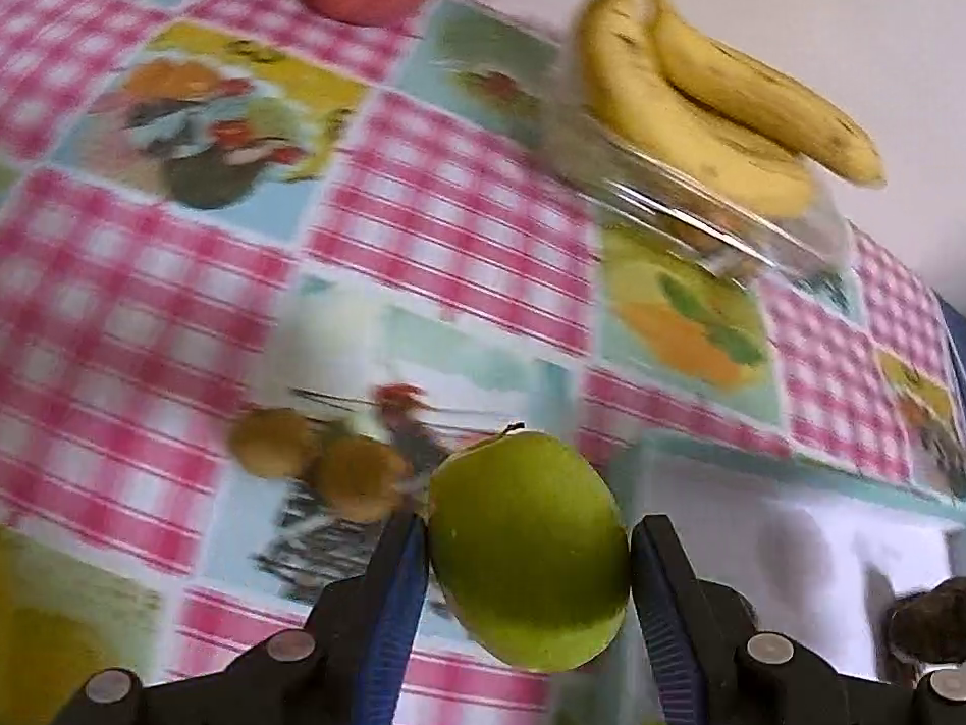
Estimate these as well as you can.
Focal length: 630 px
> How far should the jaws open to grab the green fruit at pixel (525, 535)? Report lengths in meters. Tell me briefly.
To fit around the green fruit at pixel (525, 535), the fingers should spread 0.035 metres.
